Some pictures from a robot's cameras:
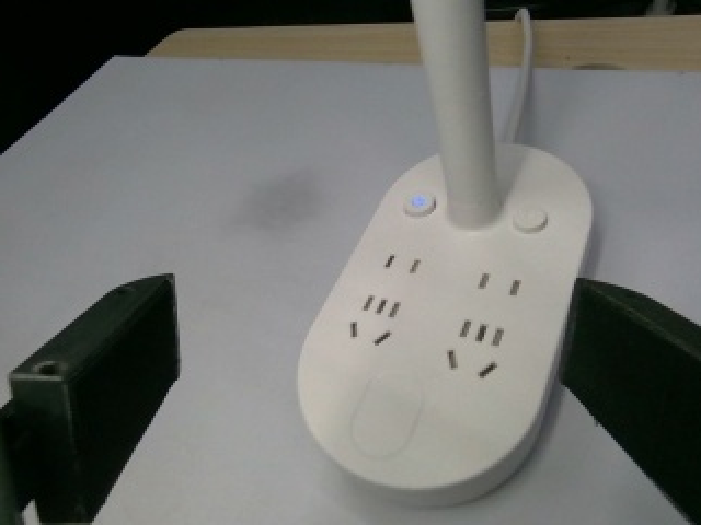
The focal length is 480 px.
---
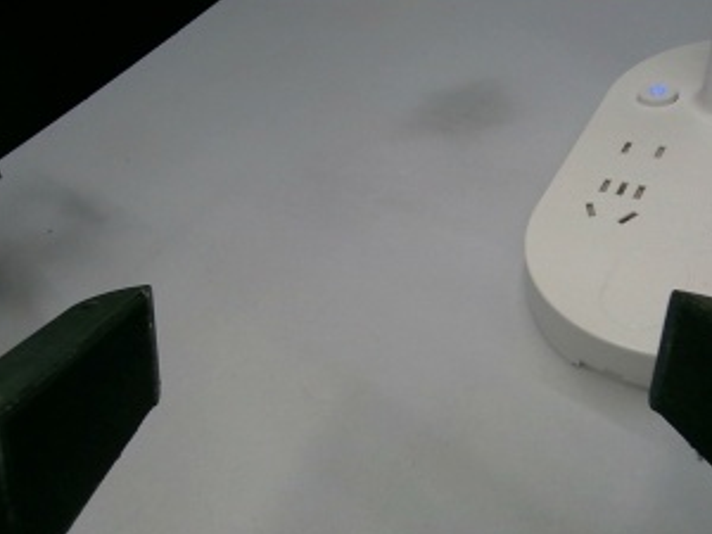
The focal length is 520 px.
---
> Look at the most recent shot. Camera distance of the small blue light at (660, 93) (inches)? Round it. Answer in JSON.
{"estimate_in": 9}
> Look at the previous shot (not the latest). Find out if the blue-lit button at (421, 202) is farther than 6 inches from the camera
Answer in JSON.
{"estimate": true}
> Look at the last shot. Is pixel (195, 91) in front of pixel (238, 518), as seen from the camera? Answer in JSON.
{"estimate": false}
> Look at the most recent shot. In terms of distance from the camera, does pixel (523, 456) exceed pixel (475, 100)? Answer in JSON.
{"estimate": false}
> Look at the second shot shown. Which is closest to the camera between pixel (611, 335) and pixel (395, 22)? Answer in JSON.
{"estimate": "pixel (611, 335)"}
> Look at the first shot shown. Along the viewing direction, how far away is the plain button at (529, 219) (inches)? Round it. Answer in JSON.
{"estimate_in": 8}
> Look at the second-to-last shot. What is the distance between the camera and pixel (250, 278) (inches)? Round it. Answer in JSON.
{"estimate_in": 11}
